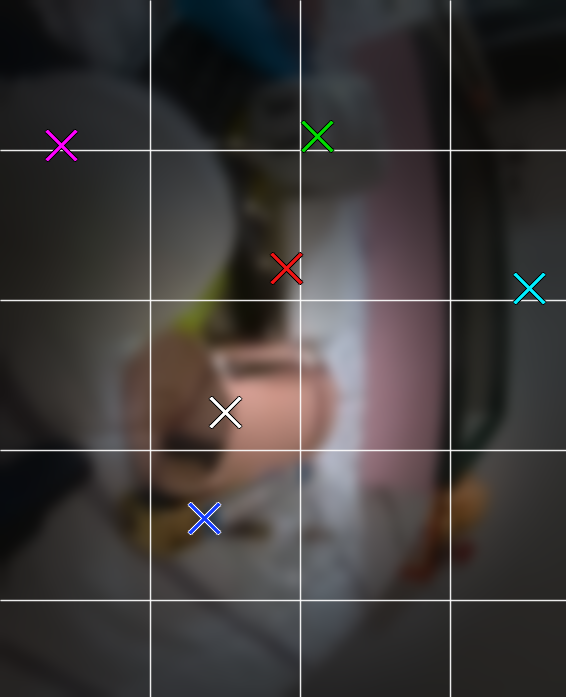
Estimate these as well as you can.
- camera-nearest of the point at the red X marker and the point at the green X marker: The point at the green X marker.
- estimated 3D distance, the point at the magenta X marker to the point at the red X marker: 94 millimeters.
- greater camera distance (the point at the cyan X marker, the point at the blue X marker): The point at the cyan X marker.
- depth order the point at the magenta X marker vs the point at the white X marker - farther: The point at the white X marker.
